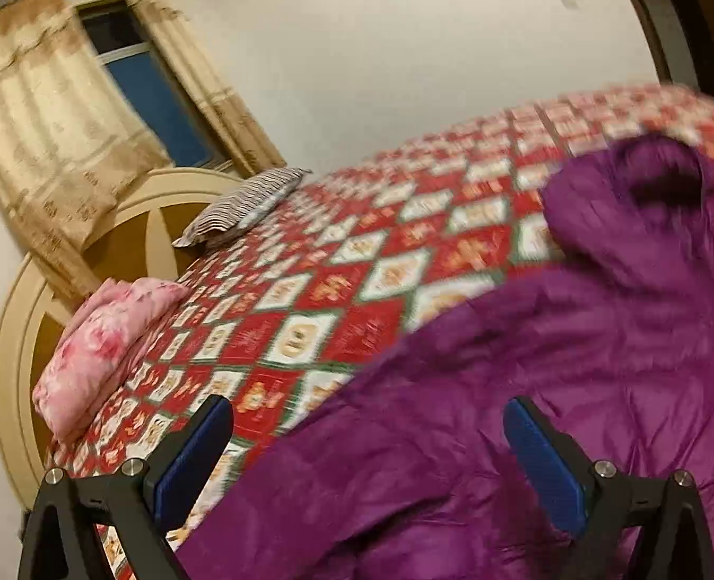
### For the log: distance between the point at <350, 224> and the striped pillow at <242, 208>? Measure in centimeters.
73.2

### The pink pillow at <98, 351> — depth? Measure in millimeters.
580

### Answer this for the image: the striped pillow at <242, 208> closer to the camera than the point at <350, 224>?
Nope

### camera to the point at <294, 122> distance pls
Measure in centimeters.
170.1

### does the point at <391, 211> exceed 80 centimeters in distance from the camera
Nope

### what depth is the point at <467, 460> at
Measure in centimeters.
14.3

